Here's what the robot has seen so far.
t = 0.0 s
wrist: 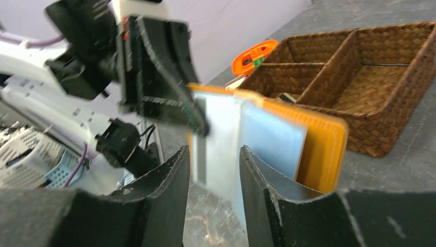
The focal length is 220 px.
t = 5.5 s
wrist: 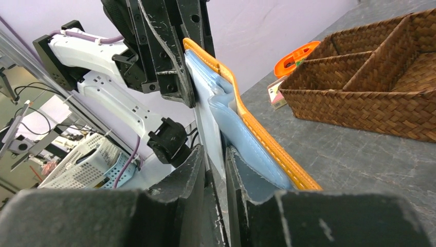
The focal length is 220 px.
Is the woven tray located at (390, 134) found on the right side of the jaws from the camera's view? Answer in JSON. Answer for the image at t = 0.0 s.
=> {"answer": true}
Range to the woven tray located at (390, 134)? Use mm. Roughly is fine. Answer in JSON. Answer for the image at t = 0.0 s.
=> {"answer_mm": 276}
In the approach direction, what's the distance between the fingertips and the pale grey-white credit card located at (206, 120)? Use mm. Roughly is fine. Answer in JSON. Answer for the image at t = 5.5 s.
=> {"answer_mm": 14}
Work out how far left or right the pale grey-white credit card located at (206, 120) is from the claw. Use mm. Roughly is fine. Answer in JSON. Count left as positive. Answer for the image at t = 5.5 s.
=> {"left_mm": 5}
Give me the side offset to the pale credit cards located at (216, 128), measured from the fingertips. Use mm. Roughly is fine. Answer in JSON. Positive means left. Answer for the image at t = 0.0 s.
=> {"left_mm": -1}
